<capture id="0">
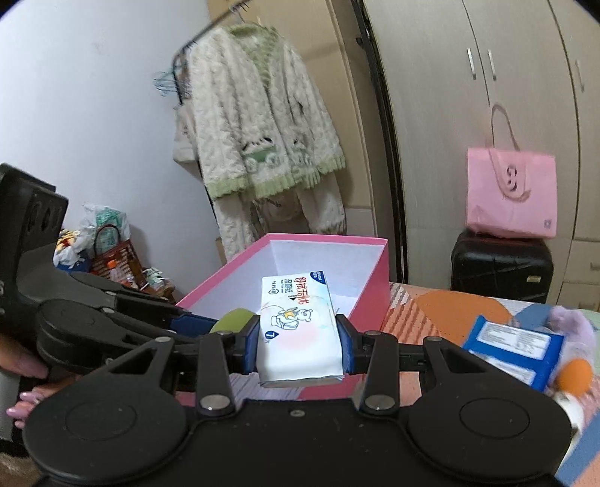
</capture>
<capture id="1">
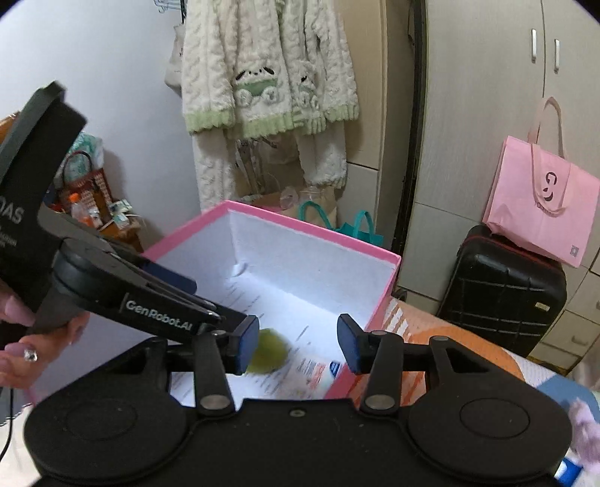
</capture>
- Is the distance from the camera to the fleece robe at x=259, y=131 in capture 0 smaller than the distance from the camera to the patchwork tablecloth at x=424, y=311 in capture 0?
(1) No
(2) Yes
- 1
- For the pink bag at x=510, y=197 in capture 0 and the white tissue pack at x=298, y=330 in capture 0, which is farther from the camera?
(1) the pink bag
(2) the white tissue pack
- 1
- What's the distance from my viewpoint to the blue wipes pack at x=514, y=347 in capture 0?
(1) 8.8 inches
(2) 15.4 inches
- 1
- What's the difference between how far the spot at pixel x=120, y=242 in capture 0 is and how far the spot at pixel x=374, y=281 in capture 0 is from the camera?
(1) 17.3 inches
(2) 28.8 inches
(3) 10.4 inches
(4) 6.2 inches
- 2
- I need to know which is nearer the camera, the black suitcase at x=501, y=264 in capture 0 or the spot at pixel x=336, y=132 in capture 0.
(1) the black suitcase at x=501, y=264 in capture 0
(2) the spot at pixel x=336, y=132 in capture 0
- 1
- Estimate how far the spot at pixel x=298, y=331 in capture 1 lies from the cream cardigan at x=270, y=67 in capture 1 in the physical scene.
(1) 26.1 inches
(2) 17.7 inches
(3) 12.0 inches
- 1
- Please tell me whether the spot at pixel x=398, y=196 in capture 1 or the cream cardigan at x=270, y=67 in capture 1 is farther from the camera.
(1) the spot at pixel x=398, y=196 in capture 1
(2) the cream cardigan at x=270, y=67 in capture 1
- 1
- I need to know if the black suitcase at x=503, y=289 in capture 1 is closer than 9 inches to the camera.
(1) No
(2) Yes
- 1
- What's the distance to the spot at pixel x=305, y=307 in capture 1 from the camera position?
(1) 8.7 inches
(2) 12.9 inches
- 2
